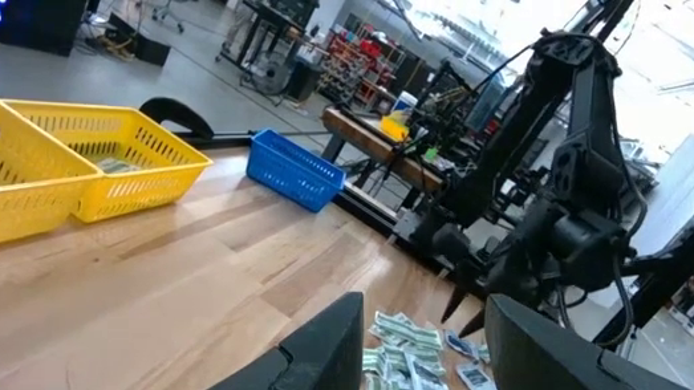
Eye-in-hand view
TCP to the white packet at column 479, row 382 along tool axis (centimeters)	31.6
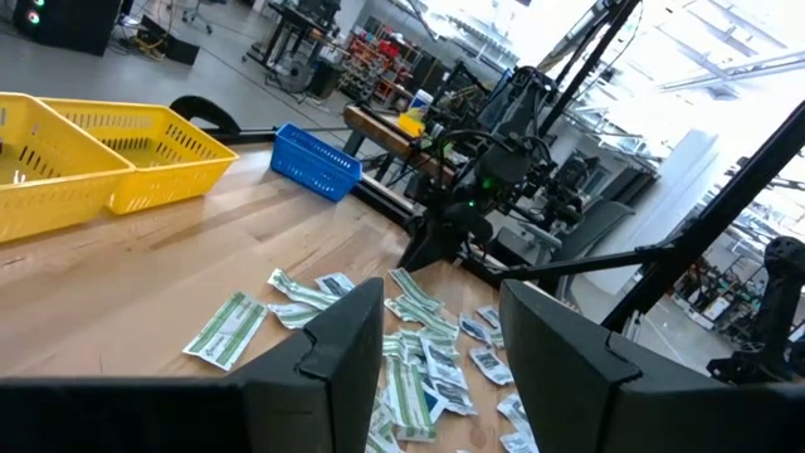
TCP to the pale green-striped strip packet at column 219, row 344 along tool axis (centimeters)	15.8
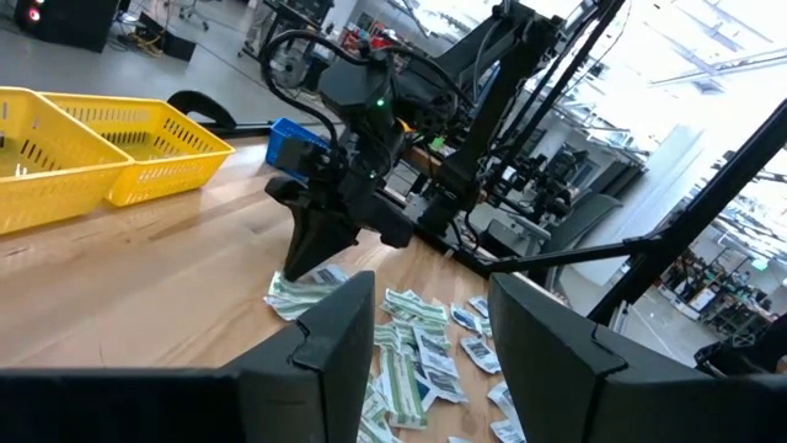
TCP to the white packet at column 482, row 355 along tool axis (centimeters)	31.5
